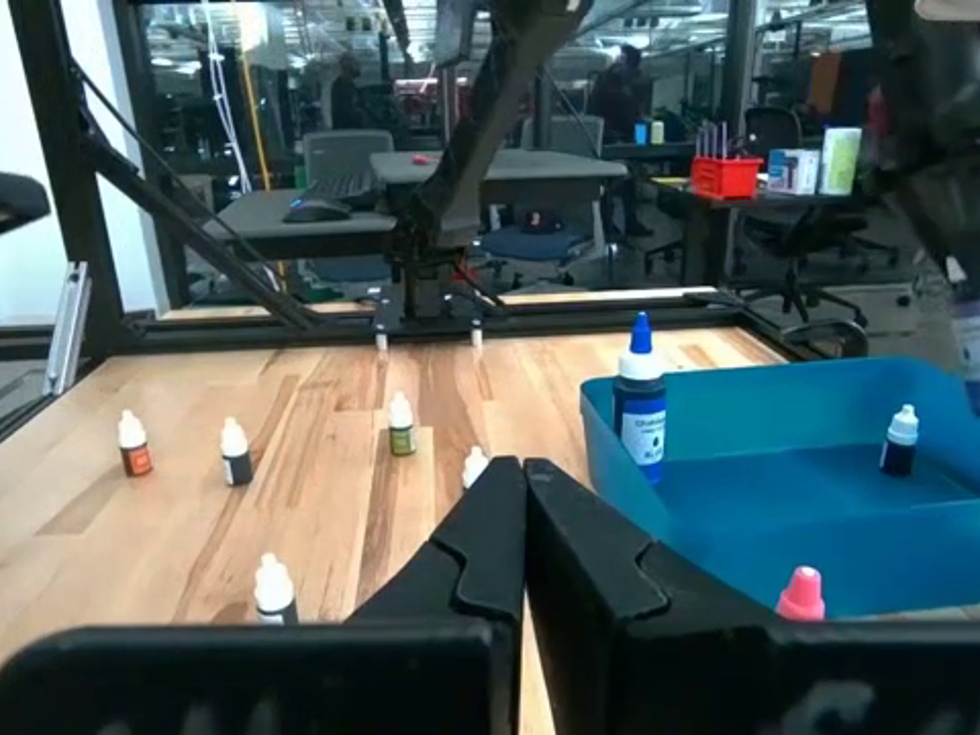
Input: Where's the blue-capped bottle at [642, 388] relative to the claw, left or right? Tell me briefly.
Output: Right for the blue-capped bottle at [642, 388].
Input: How far ahead of the fingertips is the blue-capped bottle at [642, 388], measured along the gripper's pointing direction, in centimetres? Tell me briefly.
Output: The blue-capped bottle at [642, 388]: 30.0 centimeters.
